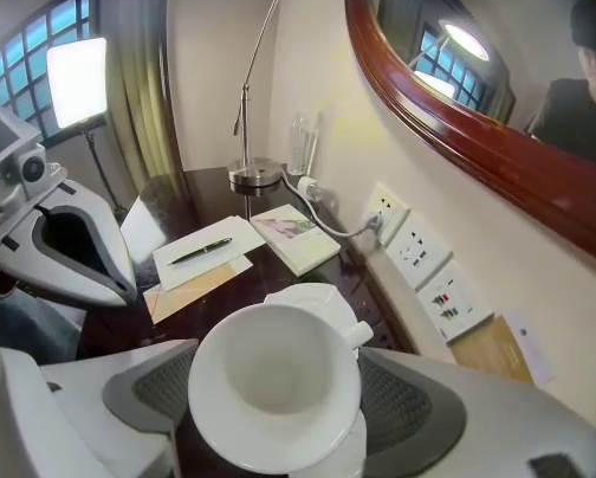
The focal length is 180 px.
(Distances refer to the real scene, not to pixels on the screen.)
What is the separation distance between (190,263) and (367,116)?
0.460 metres

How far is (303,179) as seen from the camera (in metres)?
0.497

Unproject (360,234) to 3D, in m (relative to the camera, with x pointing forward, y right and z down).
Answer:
(0.397, 0.140, -0.010)

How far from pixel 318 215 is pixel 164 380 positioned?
0.430 metres

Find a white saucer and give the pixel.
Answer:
[311,302]

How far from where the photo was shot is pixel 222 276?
28.5 cm

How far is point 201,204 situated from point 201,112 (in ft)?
2.646

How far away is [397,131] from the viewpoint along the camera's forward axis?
273 millimetres

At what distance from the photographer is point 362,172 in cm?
37.3

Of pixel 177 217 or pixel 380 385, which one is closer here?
pixel 380 385

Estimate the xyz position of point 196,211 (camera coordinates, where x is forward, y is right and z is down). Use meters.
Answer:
(0.406, -0.254, -0.074)

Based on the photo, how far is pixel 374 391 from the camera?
75 millimetres

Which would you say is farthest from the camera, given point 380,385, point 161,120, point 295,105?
point 161,120

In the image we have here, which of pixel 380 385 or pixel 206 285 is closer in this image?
pixel 380 385

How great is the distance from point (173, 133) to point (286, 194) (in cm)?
90.1

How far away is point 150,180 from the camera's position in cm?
49.9

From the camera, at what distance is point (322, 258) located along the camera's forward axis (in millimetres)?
332

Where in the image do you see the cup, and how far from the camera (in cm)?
(270, 387), 9.0 cm

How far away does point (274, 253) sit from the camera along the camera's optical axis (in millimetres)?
343
